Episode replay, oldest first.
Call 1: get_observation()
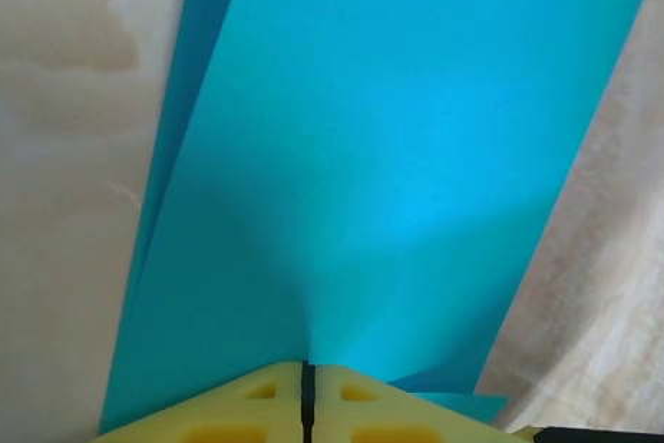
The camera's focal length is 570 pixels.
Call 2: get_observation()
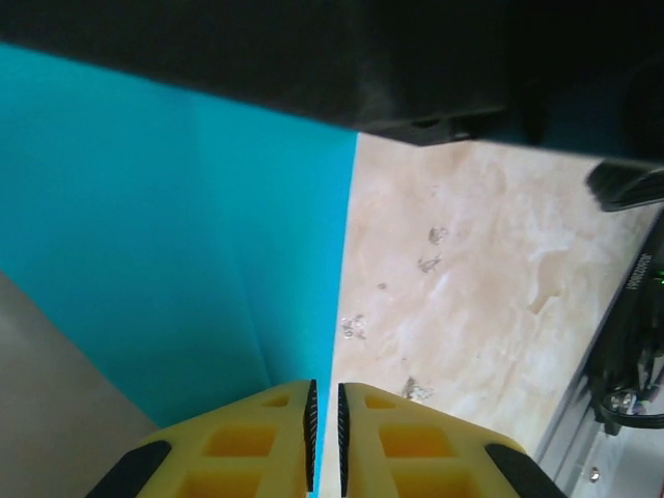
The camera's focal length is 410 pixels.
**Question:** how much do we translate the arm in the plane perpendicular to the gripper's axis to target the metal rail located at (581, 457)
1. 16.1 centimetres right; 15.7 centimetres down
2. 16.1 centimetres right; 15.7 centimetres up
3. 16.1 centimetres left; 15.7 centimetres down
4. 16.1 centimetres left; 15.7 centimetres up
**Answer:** 1. 16.1 centimetres right; 15.7 centimetres down

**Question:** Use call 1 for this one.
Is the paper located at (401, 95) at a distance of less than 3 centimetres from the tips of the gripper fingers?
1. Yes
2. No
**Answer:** 2. No

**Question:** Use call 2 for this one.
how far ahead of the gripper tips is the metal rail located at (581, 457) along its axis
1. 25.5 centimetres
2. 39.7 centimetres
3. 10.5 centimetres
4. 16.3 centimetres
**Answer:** 3. 10.5 centimetres

